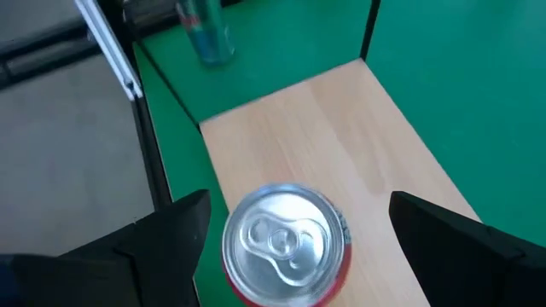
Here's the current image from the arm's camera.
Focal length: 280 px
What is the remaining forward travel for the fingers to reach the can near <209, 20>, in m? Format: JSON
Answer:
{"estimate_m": 0.291}
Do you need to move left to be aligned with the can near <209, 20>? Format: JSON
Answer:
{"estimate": true}
